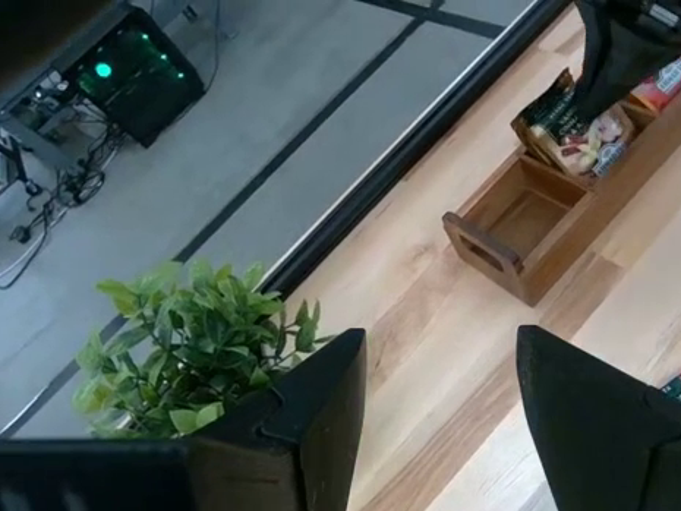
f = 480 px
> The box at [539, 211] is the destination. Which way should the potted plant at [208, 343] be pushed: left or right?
Right
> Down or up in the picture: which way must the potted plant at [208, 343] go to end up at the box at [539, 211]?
Up
